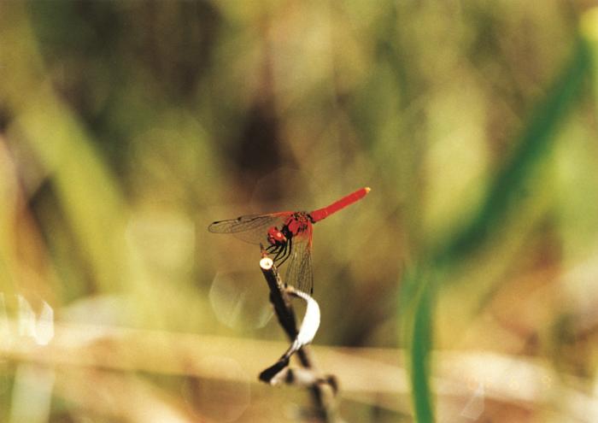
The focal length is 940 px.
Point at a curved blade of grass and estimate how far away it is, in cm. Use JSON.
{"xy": [521, 158], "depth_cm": 24.5}
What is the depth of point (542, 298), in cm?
30.6
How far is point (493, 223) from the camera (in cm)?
26.8
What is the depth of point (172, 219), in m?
0.326
